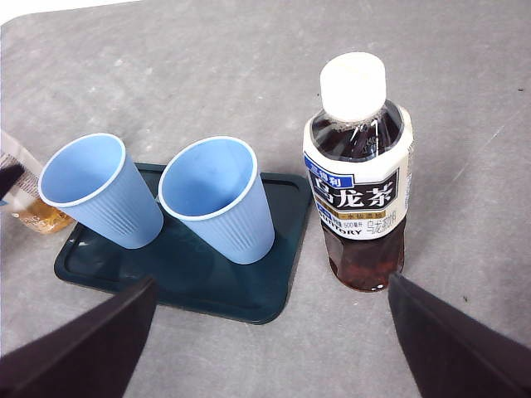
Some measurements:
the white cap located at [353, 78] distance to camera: 18 centimeters.
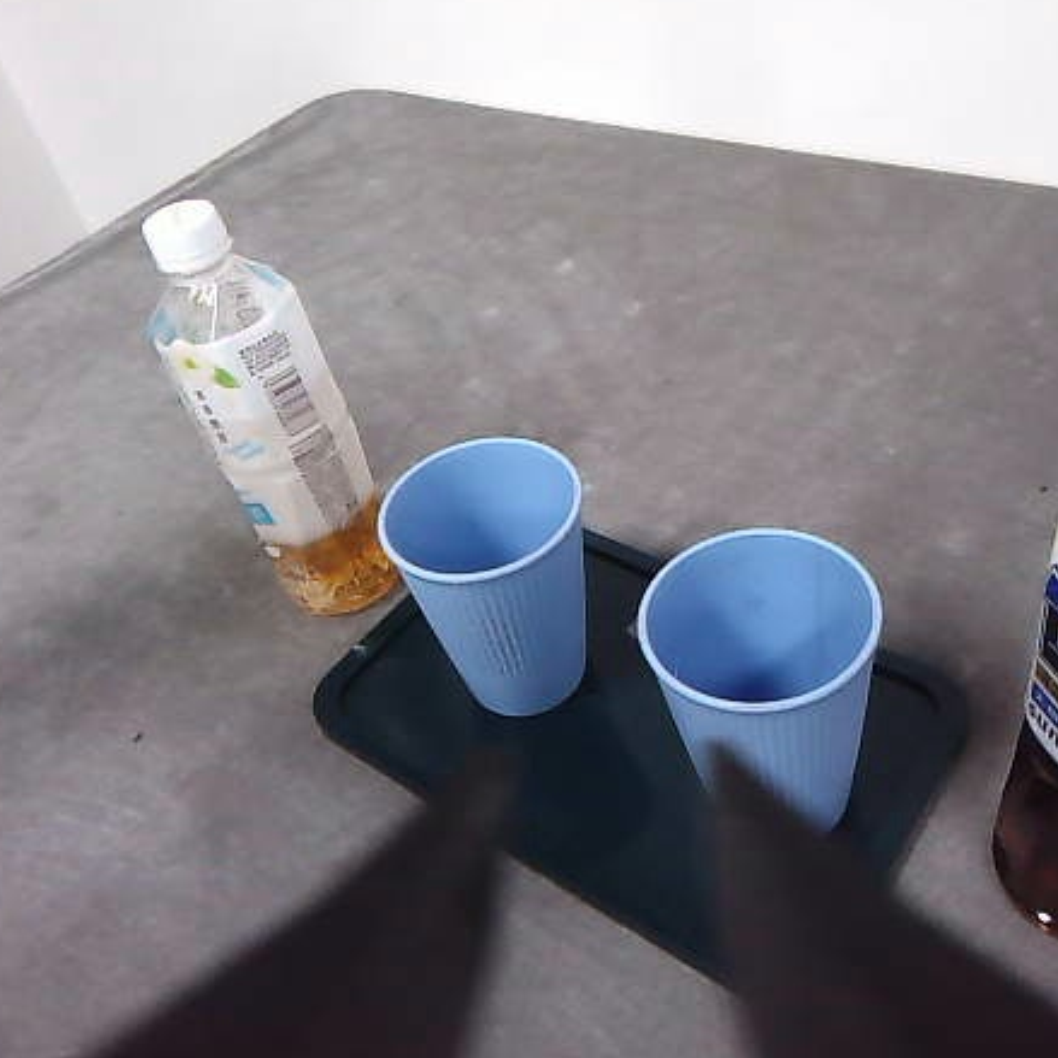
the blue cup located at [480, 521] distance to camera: 47 centimeters.
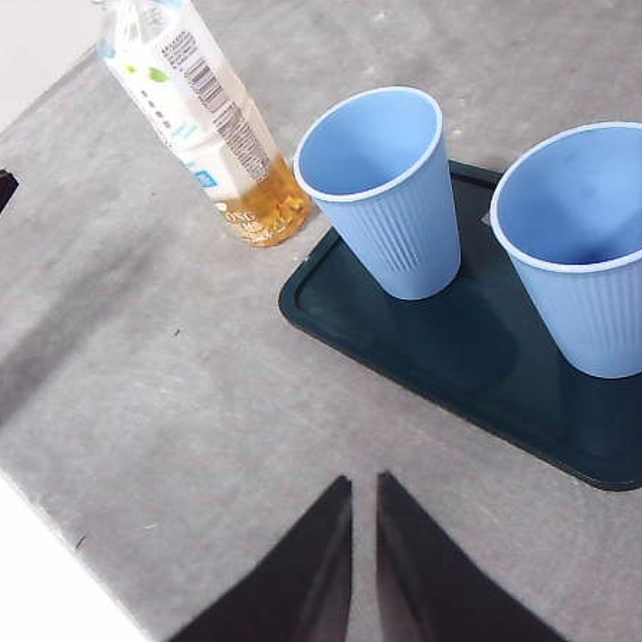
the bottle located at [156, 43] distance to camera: 35 centimeters.
